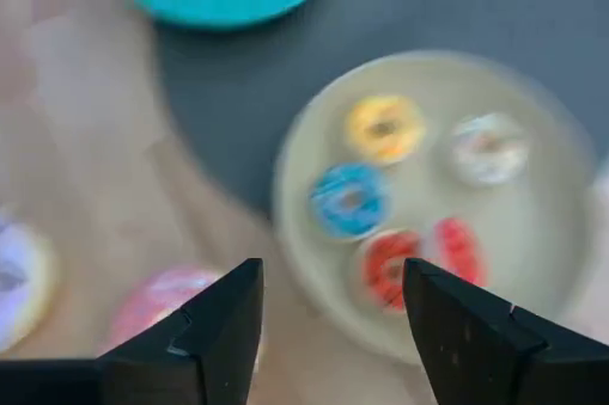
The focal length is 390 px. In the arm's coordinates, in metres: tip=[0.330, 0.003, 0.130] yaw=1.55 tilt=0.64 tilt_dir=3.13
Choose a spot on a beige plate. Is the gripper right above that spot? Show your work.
Beige plate: at (558, 227)
Spot straight below the gripper: (325, 306)
Offset right in the image ≈ 0.153 m
Offset up in the image ≈ 0.052 m
Image right, in the arm's axes = (cos(yaw), sin(yaw)) = (cos(1.55), sin(1.55)) = (0.021, 1.000)
Image up, in the arm's axes = (-sin(yaw), cos(yaw)) = (-1.000, 0.021)
Move = offset right * image right + offset up * image up = 0.153 * (0.021, 1.000) + 0.052 * (-1.000, 0.021) = (-0.049, 0.154) m
Target = tip + move = (0.330, 0.003) + (-0.049, 0.154) = (0.281, 0.157) m
Length of the move = sqrt((-0.049)^2 + 0.154^2) = 0.162 m
Lined up (within 0.02 m)? 0.162 >= 0.02, so no
